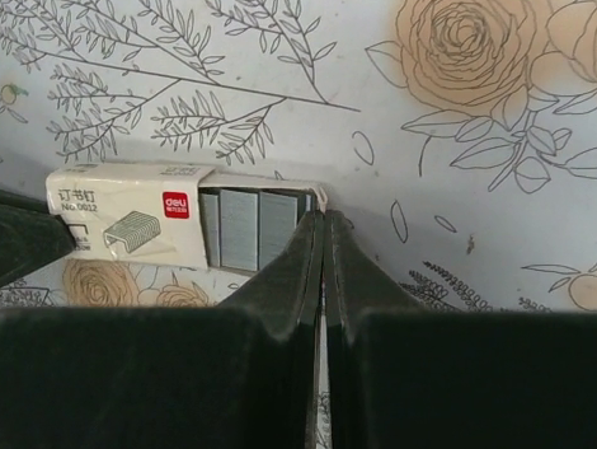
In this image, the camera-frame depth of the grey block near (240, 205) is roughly fifteen centimetres.
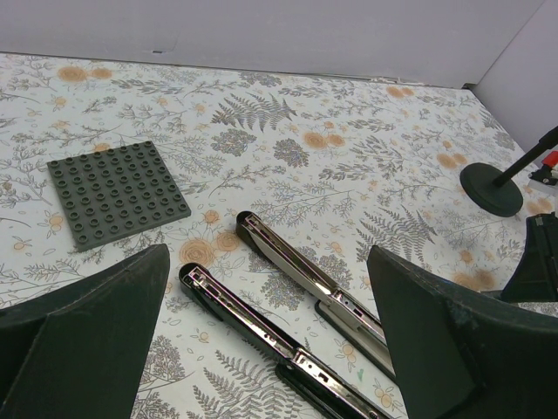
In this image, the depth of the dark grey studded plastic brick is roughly forty centimetres.
